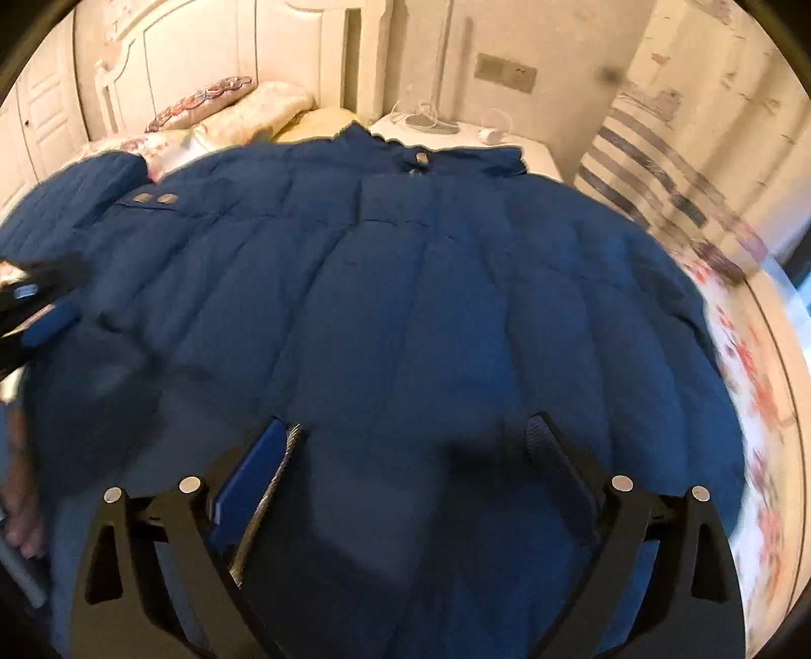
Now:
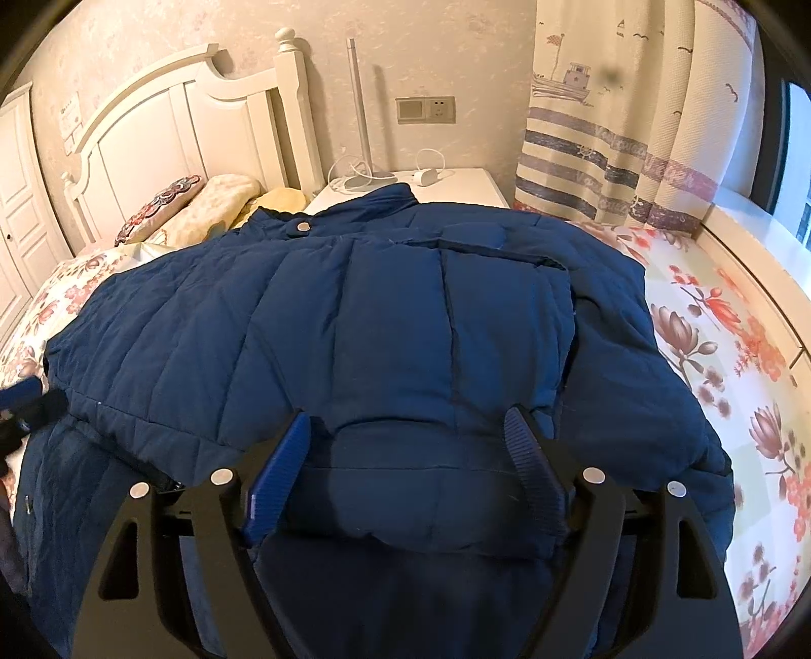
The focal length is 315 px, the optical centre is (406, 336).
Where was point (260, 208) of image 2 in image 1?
[357, 123]
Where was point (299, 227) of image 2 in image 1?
[418, 157]
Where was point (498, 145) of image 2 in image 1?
[566, 128]
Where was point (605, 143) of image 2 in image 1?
[677, 169]
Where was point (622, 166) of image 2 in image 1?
[688, 196]
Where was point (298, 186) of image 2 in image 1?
[354, 110]
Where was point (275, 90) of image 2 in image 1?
[357, 11]
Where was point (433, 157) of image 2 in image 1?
[501, 119]
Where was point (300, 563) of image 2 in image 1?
on the gripper
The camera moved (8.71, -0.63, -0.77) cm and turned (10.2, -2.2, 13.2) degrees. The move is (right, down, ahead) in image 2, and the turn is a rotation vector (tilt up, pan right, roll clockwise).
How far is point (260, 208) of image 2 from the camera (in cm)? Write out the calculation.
In image 1: (357, 123)
Lens distortion: too large to triangulate
Depth by eye ~ 31.8 cm
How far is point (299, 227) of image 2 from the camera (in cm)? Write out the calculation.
In image 1: (418, 157)
Lens distortion: too large to triangulate
Depth by eye ~ 26.4 cm
